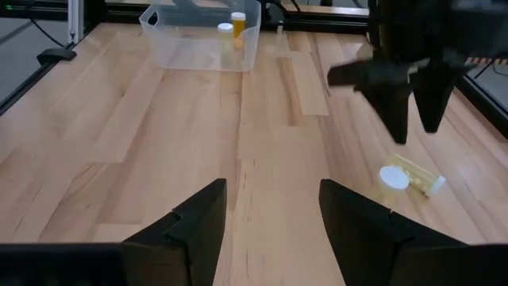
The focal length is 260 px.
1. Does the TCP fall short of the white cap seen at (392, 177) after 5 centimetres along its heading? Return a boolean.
True
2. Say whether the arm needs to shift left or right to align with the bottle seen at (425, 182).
Right.
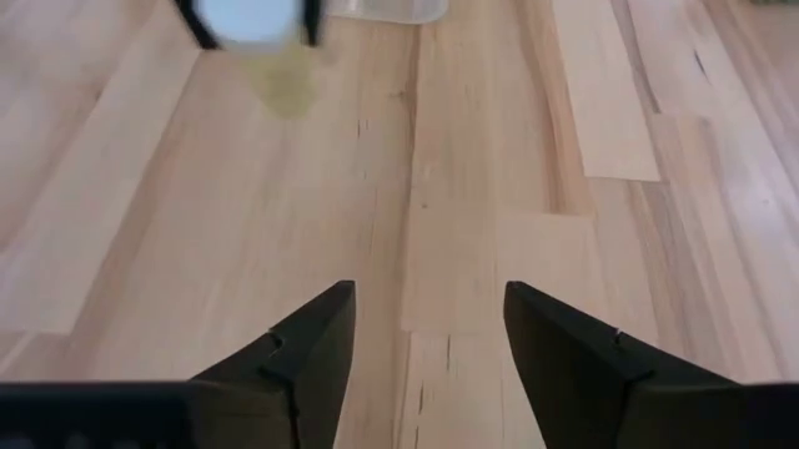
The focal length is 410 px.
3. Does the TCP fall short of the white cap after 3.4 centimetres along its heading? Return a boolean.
False
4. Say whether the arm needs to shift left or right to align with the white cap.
Left.
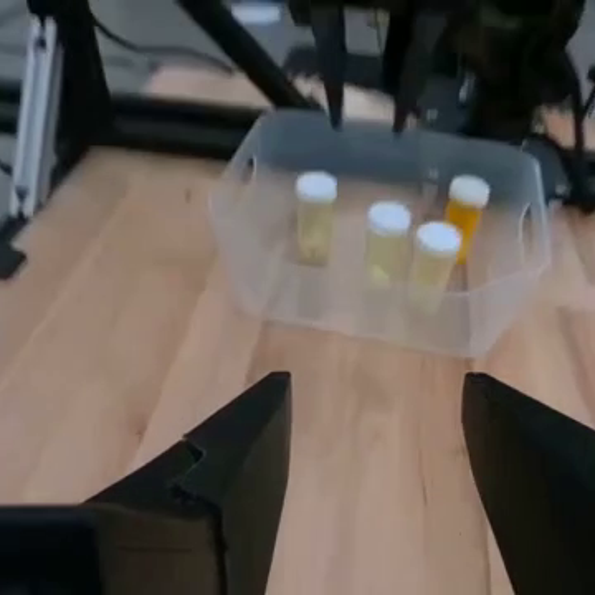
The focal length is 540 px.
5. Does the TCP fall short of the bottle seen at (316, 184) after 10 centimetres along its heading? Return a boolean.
True
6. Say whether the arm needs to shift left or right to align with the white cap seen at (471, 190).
Right.
